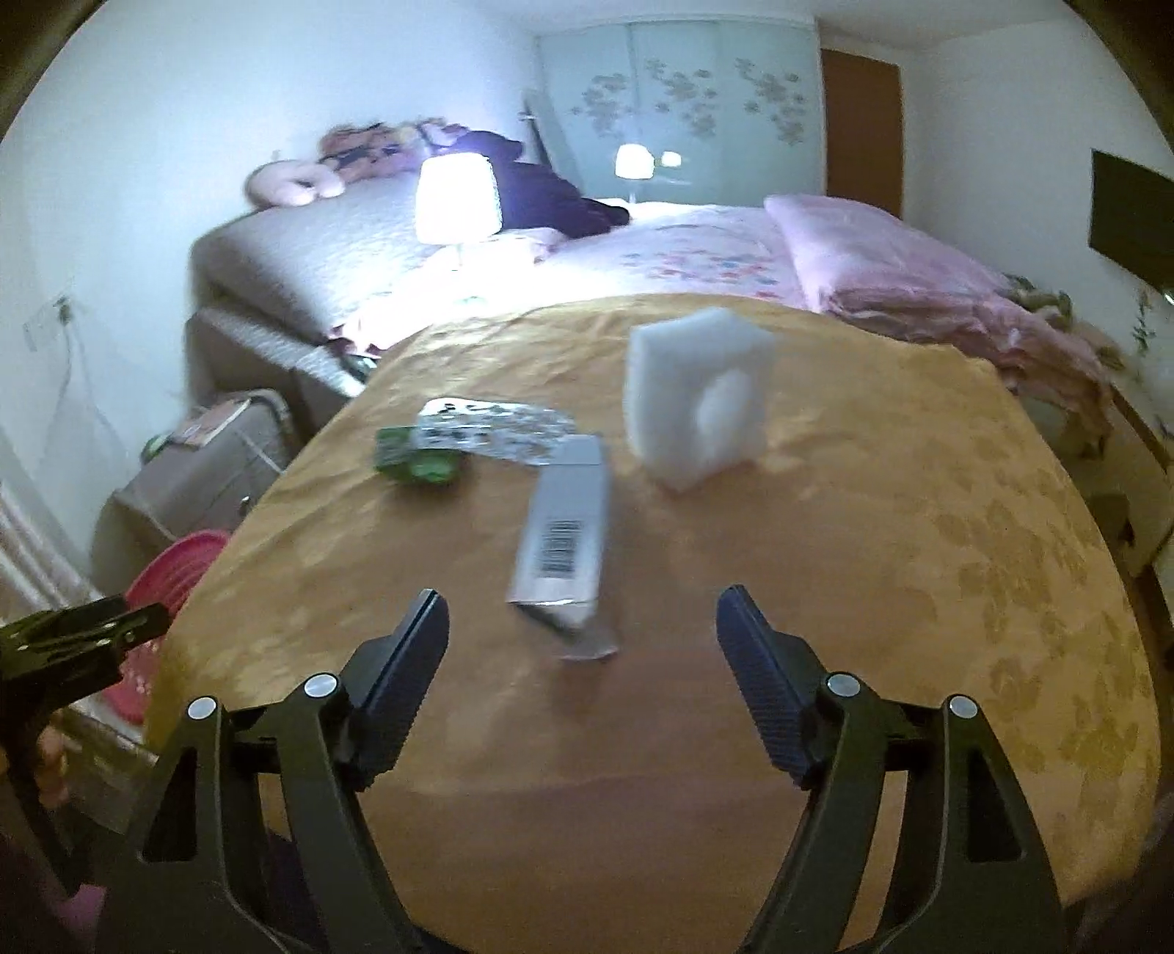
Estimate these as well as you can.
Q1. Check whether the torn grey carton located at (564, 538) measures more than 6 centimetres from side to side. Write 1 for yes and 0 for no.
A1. 0

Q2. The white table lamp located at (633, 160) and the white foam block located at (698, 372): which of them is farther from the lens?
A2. The white table lamp is further away.

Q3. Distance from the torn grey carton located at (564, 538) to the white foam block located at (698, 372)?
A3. Just about 9.0 centimetres.

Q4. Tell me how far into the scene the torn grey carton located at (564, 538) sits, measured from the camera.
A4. 17.1 centimetres, roughly.

